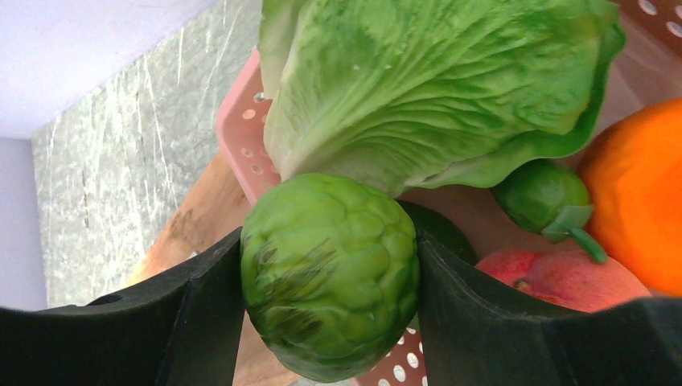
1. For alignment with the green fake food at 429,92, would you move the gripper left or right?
Right.
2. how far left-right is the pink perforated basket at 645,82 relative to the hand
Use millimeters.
147 millimeters to the right.
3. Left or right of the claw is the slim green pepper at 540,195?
Right.
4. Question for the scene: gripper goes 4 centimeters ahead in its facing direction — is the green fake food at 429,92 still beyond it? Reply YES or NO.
NO.
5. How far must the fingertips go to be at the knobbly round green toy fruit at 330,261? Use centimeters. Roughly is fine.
5 centimeters.
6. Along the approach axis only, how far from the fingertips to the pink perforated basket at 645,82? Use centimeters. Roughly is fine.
6 centimeters.
